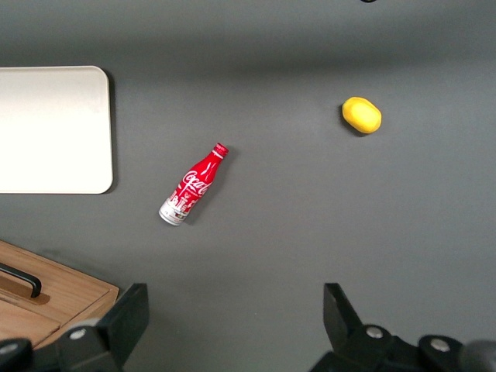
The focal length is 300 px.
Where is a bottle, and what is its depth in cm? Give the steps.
Location: (197, 181)
Edges: (167, 221), (223, 146)
Apparent size = √((223 − 167)² + (221 − 146)²) = 94 px
True size ≈ 19.0 cm
Depth = focal length × true size ÷ apparent size = 300 × 19.0 ÷ 94 = 60.6 cm
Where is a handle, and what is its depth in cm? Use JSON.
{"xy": [33, 280], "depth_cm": 54.5}
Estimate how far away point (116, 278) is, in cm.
66.1
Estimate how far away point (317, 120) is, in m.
0.605
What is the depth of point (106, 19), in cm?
61.1
